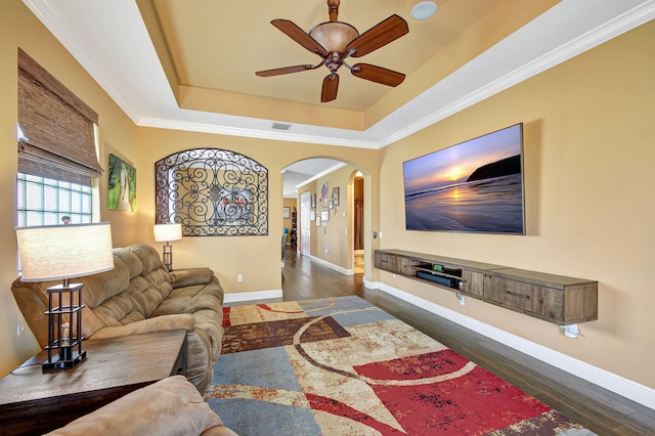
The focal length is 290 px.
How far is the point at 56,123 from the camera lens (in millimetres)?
2072

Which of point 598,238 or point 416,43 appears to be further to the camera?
point 416,43

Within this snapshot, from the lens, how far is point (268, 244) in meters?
4.88

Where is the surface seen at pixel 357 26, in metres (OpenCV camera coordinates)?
(0.28, -1.80, 2.70)

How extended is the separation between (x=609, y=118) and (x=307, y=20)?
8.54 ft

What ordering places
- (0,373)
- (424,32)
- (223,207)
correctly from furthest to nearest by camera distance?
(223,207) → (424,32) → (0,373)

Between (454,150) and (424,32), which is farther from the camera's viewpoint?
(454,150)

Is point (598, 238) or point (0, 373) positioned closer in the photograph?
point (0, 373)

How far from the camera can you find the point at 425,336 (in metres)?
3.19

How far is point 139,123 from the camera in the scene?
13.6 ft

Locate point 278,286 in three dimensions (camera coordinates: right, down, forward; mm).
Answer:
(-831, 1163, 4930)

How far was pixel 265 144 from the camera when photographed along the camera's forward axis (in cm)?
480

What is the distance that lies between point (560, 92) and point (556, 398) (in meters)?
2.51

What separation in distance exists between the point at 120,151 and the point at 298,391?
338 centimetres

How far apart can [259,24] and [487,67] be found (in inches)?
87.2

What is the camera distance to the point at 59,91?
213 cm

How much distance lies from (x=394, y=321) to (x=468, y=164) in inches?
82.1

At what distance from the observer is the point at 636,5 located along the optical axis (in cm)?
201

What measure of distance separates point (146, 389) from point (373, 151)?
5.09 metres

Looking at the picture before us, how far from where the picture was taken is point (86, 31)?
2254 mm

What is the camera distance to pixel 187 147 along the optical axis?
173 inches

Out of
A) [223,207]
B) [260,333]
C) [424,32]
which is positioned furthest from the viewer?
[223,207]

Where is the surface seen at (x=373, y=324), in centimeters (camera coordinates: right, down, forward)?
(56, 131, 353)
